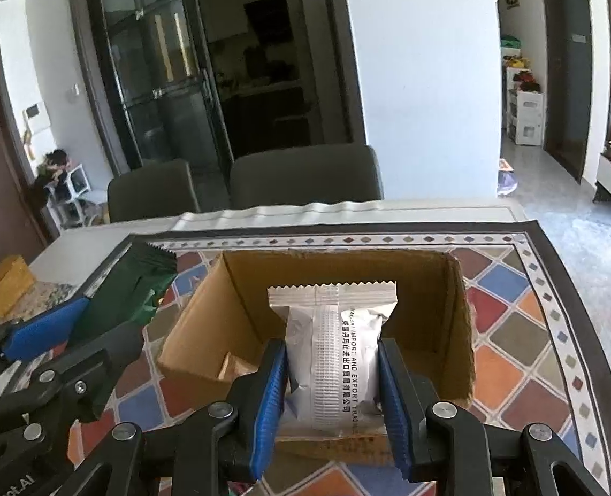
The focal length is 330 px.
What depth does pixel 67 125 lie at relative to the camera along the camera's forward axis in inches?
64.27

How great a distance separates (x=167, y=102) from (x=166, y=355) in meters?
1.752

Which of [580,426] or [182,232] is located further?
[182,232]

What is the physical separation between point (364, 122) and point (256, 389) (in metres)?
1.366

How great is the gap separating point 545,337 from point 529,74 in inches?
141.65

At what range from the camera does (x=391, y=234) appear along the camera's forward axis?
1.885 feet

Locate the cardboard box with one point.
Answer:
(458, 319)

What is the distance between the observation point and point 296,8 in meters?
1.272

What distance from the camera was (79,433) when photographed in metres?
0.324

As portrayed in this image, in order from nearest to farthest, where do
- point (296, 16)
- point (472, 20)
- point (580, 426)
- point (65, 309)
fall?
point (65, 309) < point (580, 426) < point (472, 20) < point (296, 16)

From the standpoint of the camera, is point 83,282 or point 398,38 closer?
point 83,282

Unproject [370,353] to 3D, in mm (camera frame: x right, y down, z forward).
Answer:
(21, 35, 104)

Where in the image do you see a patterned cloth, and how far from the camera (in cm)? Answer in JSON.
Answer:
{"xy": [514, 362], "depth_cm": 30.8}

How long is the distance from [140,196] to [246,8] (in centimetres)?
294.4

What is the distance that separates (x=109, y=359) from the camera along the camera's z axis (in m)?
0.104

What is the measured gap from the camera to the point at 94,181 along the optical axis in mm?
1862

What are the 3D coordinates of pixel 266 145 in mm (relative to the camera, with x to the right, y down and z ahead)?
(-435, -1121, 3488)

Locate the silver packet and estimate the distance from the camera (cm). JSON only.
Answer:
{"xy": [333, 362], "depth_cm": 10.0}

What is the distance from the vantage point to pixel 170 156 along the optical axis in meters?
1.792

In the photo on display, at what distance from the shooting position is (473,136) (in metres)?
1.213
